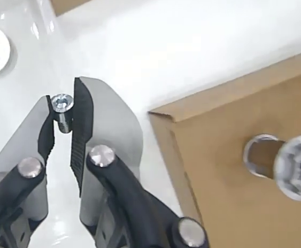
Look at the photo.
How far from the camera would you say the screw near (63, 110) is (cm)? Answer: I'd say 10.8 centimeters.
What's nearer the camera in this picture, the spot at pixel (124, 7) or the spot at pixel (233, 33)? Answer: The spot at pixel (124, 7) is closer.
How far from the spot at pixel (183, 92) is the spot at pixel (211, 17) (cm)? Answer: Around 8.6 centimeters, point to point.
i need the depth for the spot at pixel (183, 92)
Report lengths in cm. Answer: Estimated at 29.2 centimeters.
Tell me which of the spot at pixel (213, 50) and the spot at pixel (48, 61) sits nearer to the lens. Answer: Going with the spot at pixel (48, 61).
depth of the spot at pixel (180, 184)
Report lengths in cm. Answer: The camera is 26.7 centimeters from the spot at pixel (180, 184).
